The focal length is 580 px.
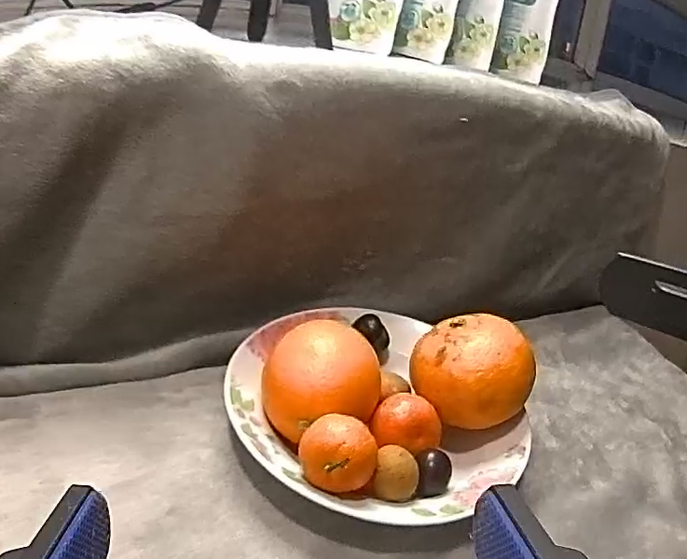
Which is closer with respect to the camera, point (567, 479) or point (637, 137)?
point (567, 479)

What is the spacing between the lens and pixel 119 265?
12.17 inches

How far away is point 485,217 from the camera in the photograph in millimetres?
423

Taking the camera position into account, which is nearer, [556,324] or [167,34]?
[167,34]

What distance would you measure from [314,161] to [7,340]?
21.5 cm

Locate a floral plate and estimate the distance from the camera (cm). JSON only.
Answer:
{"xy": [437, 510], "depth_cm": 25.7}

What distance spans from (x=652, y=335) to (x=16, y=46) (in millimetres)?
733

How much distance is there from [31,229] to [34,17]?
12.4 cm

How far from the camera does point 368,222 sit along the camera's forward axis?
378 millimetres

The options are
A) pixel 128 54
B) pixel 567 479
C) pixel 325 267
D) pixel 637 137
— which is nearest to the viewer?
pixel 128 54

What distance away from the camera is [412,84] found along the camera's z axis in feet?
1.136

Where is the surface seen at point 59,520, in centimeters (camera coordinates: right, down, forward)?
(-5.4, 4.5, 9.2)

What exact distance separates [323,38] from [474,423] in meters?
0.279

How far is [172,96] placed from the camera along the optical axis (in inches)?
11.13

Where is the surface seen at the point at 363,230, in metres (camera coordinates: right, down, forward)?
(0.013, -0.033, 0.381)

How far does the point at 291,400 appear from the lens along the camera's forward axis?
0.279 meters

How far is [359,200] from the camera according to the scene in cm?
36.3

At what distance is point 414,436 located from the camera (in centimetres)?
29.1
